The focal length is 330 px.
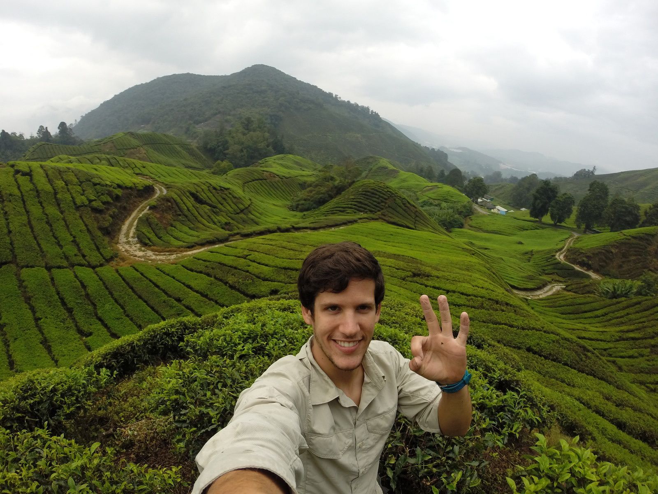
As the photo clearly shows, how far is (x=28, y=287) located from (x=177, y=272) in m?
7.36

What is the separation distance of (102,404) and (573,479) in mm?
6284

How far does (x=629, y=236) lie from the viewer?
1800 inches

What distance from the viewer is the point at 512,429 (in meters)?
4.25

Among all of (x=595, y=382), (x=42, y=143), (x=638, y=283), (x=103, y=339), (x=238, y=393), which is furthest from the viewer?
(x=42, y=143)

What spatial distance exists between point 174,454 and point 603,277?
54573 millimetres

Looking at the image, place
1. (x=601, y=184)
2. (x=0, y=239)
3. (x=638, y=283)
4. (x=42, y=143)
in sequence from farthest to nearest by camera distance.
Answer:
1. (x=42, y=143)
2. (x=601, y=184)
3. (x=638, y=283)
4. (x=0, y=239)

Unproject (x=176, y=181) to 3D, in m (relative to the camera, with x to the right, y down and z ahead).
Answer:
(-20.72, -8.92, 44.22)

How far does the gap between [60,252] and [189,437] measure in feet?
76.5

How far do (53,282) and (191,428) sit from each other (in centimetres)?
2060

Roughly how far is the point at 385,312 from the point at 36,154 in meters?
87.2

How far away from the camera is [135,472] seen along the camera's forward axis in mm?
2959

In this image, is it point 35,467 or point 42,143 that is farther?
point 42,143

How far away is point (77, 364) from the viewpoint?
711 centimetres

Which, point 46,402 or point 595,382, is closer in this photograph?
point 46,402

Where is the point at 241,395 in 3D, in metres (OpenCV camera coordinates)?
(-0.62, 1.05, 2.30)

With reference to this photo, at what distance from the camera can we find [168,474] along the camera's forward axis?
3014 millimetres

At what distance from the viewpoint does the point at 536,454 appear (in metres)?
4.51

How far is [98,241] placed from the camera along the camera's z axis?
23609 millimetres

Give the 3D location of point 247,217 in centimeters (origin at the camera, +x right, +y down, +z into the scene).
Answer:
(-1025, -375, 4084)

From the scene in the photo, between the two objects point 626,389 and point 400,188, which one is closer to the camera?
point 626,389

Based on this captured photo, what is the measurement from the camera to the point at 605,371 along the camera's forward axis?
11.7 metres

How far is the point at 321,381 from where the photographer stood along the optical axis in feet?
7.79
